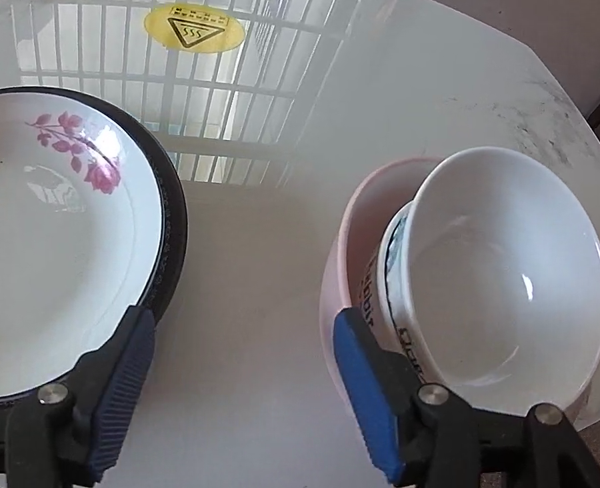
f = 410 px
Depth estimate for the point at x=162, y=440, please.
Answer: 16.3 centimetres.
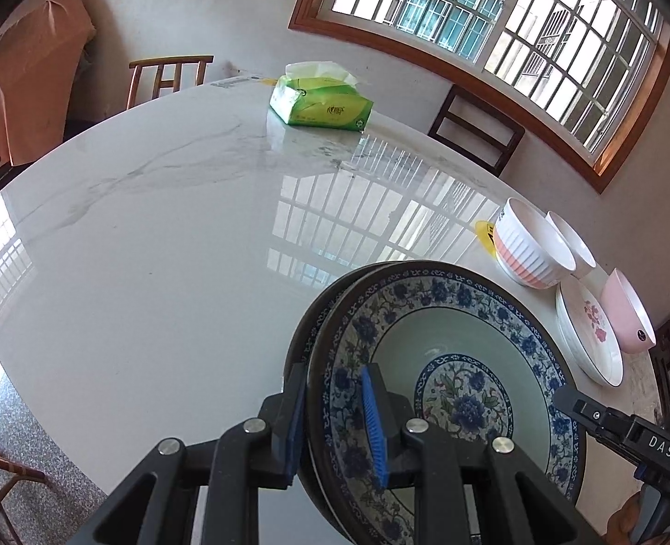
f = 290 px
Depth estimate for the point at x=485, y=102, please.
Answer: 83.9 centimetres.
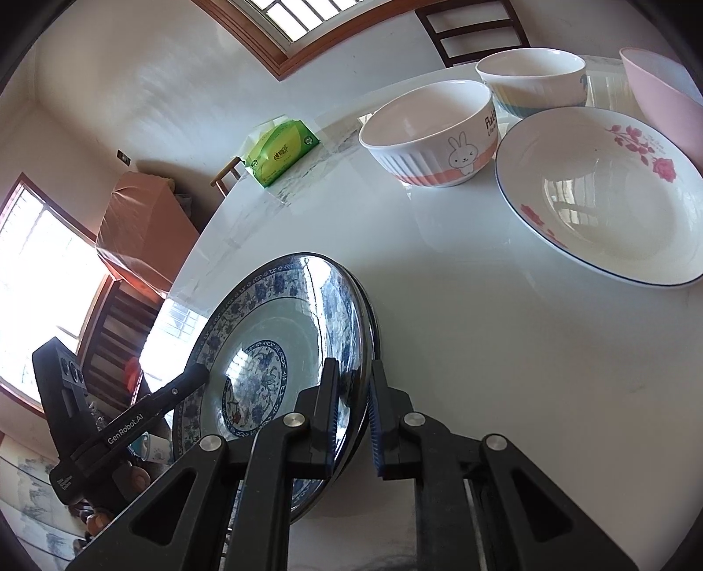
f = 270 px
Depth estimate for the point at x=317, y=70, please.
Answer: 89.4 centimetres.
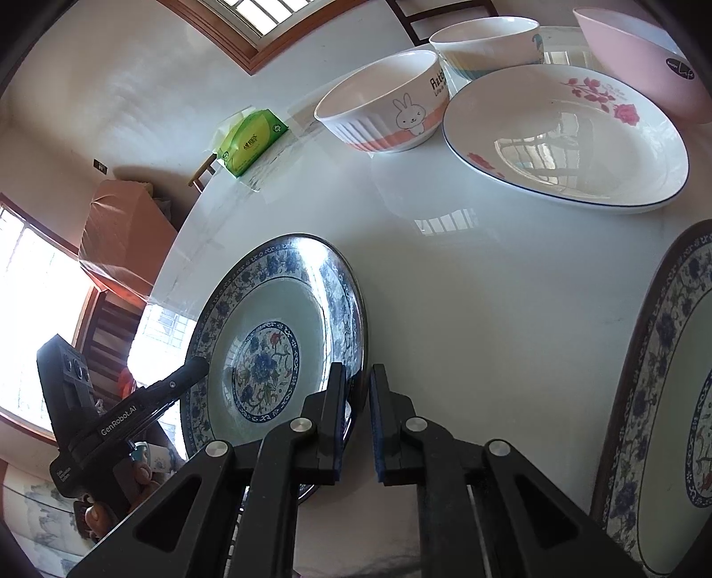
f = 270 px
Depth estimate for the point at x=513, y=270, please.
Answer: 11.6 centimetres.
